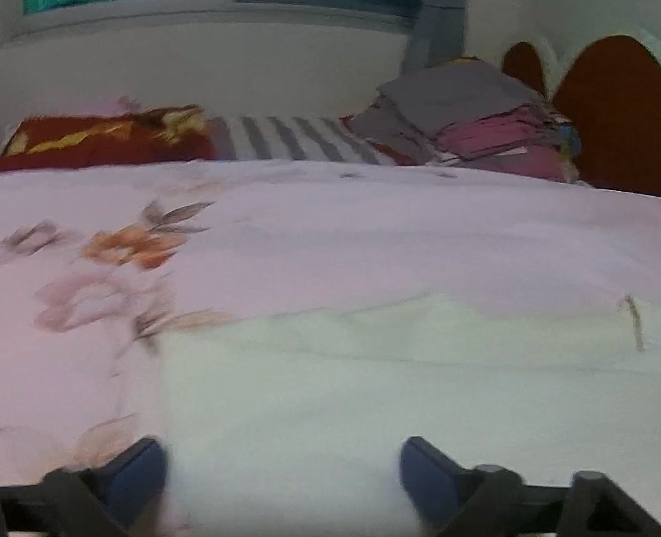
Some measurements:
Between pixel column 330, row 164 and pixel column 239, row 98, which is further from where the shot was taken?
a: pixel column 239, row 98
b: pixel column 330, row 164
Answer: a
Is pixel column 86, row 128 nearer the camera than pixel column 403, row 185, or is it the reverse?
a: pixel column 86, row 128
b: pixel column 403, row 185
Answer: b
pixel column 207, row 530 or pixel column 412, row 140 nearer to camera
a: pixel column 207, row 530
b: pixel column 412, row 140
Answer: a
Estimate how far from the lens pixel column 136, row 62 is.
a: 1.457 m
b: 0.703 m
Answer: a
What is the direct line distance between pixel column 403, row 185 and pixel column 330, row 164?
a: 0.039 m
b: 0.081 m
Answer: b
Pixel column 136, row 62 is how far from pixel column 86, row 128?
a: 0.994 m
b: 1.919 m
c: 0.515 m
Answer: c
